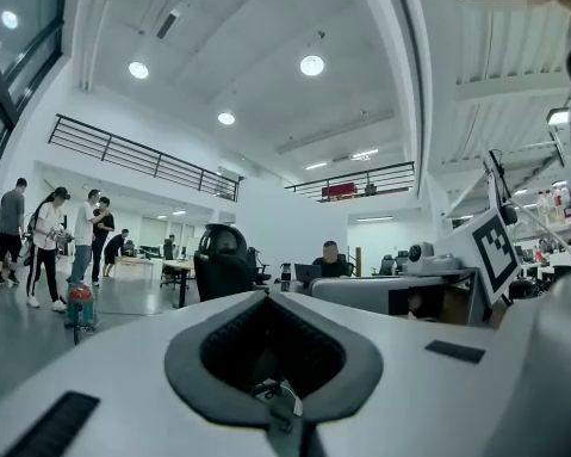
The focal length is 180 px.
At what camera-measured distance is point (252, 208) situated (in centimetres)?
607.1

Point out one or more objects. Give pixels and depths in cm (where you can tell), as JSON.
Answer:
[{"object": "seated person", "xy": [330, 261], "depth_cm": 235.6}, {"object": "vacuum cleaner", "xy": [80, 308]}]

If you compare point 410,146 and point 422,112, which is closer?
point 422,112

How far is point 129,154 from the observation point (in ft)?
11.995

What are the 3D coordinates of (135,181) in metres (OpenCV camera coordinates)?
(-4.063, -1.164, 3.812)

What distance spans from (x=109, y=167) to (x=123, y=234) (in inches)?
84.25

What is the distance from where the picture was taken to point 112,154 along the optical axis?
10.764ft

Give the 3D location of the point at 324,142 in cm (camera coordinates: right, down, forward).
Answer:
(192.4, -398.9, 785.0)

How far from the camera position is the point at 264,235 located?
18.169 feet

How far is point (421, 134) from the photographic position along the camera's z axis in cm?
207.9

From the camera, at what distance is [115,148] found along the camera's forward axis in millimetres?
3323

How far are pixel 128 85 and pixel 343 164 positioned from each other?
9.818 metres

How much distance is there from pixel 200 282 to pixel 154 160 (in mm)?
5279

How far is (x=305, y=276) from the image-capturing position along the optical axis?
1982 millimetres

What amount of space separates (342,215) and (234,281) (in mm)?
4029

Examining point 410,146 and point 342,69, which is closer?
point 342,69

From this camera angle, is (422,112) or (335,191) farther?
(335,191)

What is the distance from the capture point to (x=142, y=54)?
2.541m
